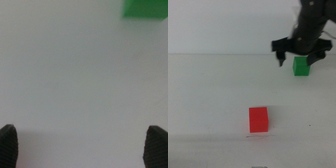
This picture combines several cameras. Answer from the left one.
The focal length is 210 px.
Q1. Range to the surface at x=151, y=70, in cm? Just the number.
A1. 26.3

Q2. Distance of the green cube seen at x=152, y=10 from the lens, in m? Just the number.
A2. 0.245

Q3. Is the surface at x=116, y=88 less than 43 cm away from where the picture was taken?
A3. yes

